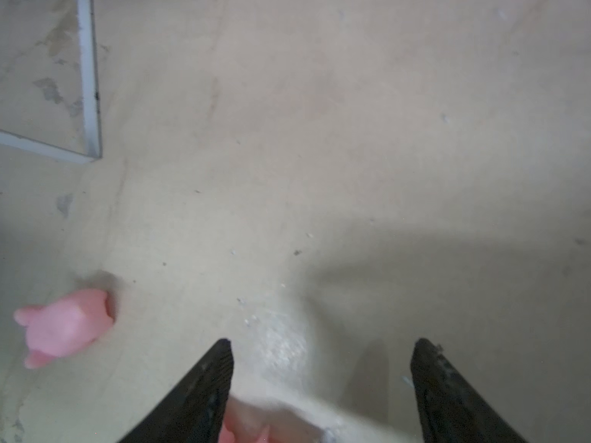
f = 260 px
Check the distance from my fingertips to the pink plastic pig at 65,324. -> 14.9 centimetres
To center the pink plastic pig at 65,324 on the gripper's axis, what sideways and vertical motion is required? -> left by 14.0 centimetres, down by 2.9 centimetres
